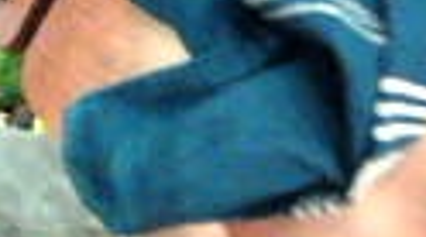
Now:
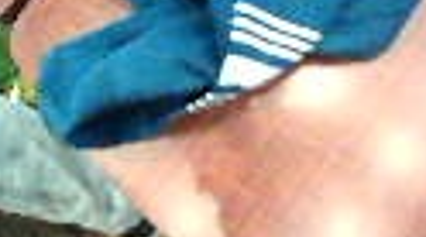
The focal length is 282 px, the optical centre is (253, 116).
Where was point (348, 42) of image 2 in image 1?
out of view
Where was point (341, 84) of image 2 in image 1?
out of view
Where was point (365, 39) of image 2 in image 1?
out of view
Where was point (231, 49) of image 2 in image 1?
[377, 152]
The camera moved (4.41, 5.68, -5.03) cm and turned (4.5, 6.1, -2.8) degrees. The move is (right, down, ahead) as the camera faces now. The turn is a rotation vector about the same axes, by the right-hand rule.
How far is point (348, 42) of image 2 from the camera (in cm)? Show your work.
Match in image 1: out of view, so can't triangulate
Depth ≈ 17.6 cm
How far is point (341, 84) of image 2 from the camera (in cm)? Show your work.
Match in image 1: out of view, so can't triangulate
Depth ≈ 19.0 cm
